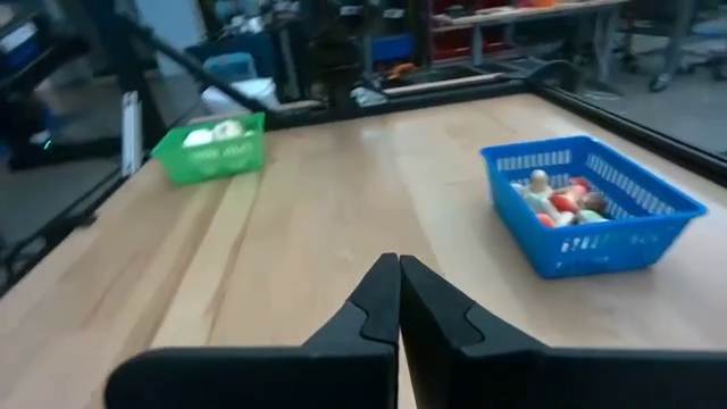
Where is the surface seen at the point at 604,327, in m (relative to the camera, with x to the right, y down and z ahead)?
(0.159, 0.081, 0.243)

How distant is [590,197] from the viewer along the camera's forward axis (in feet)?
1.082

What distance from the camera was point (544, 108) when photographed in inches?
24.59

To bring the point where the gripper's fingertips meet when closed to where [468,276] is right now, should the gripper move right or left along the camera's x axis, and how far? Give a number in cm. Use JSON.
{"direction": "right", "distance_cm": 7.3}

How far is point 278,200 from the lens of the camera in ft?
1.508

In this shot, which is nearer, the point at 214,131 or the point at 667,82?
the point at 214,131

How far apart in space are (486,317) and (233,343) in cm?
25.0

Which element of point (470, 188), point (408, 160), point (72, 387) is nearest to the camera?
point (72, 387)

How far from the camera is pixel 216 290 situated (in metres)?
0.326

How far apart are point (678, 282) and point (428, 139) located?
14.41 inches

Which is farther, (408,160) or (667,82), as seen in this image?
(667,82)

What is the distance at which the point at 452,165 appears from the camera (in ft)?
1.586

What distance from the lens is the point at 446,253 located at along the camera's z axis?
1.082 feet

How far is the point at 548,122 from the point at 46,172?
910 mm

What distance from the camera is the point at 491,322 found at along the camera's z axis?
67mm

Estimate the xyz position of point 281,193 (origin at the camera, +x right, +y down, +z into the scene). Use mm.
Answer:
(-109, -16, 474)

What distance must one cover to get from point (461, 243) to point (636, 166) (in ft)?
0.519

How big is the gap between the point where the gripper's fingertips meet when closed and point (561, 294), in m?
0.217

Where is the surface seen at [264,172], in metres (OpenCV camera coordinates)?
(-0.150, -0.050, 0.540)

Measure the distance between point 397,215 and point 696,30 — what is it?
159.73 inches

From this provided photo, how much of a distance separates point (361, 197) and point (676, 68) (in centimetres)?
420.4

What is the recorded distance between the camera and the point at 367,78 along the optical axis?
2.397 ft

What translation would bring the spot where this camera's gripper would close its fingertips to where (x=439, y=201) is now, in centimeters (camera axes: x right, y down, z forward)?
(7.0, -2.3, 30.0)

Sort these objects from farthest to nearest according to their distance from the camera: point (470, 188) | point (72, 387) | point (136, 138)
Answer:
point (136, 138)
point (470, 188)
point (72, 387)

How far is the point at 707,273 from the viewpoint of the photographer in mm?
272

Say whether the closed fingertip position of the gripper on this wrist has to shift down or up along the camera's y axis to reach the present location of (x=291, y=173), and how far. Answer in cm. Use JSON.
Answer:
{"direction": "up", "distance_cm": 6.5}

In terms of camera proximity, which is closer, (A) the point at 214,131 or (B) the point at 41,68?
(A) the point at 214,131
